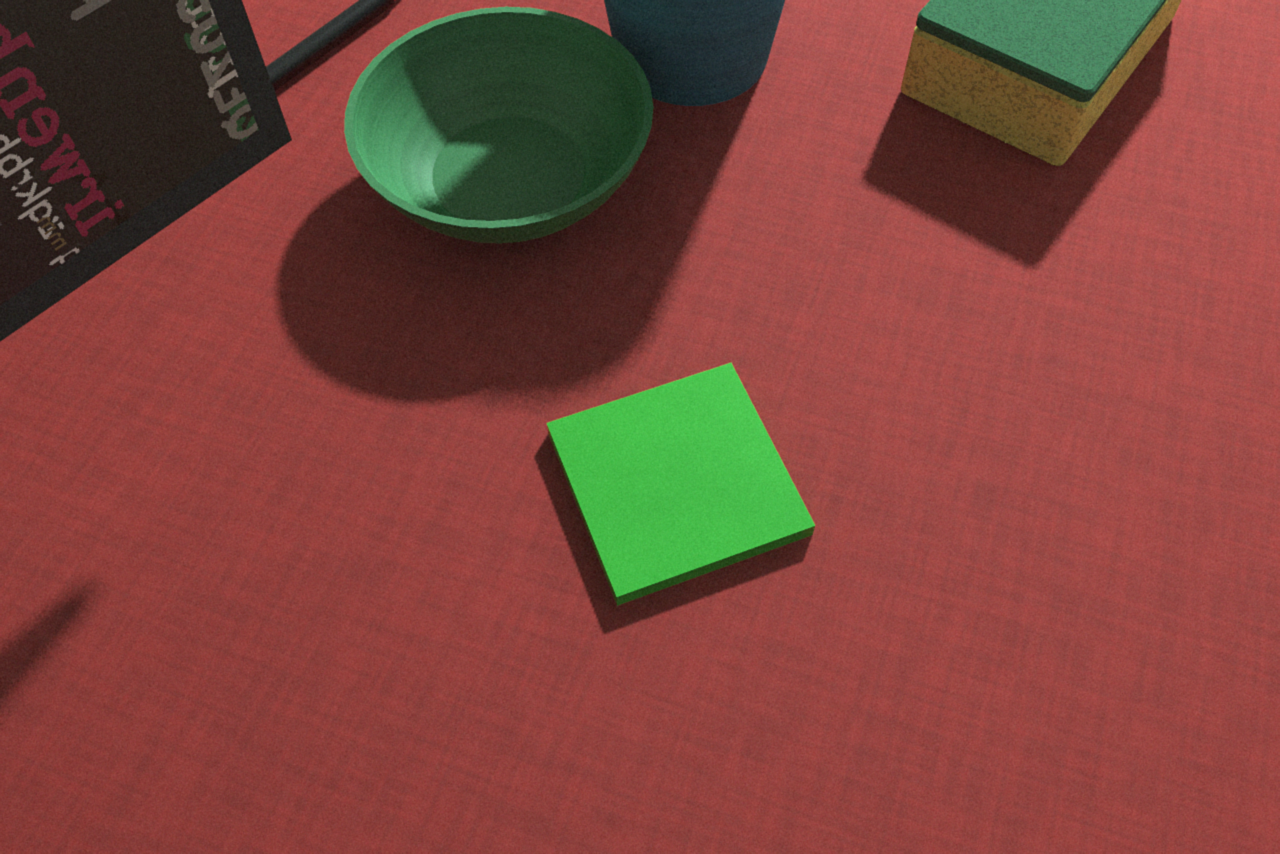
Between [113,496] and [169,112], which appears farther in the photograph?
[113,496]

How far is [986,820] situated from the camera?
0.326 metres

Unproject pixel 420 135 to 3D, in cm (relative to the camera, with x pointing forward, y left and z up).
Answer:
(45.1, 8.4, 11.2)

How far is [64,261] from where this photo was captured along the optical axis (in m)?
0.314

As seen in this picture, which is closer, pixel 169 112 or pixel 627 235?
pixel 169 112

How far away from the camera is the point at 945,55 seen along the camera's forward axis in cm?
44.5

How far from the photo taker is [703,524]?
1.204ft

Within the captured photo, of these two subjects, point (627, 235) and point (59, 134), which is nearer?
point (59, 134)

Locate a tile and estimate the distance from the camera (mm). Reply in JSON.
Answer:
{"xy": [677, 482], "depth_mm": 375}

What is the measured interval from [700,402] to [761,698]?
0.328 feet

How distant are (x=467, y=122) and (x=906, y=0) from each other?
197 mm

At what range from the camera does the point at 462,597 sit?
36.2cm

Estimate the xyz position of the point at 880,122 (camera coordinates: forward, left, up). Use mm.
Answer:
(466, -95, 120)

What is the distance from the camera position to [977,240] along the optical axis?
43.4 centimetres

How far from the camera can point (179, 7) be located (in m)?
0.296

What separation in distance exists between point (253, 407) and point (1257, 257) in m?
0.361

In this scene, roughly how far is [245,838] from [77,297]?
21.0cm

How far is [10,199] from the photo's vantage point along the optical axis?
0.955 ft
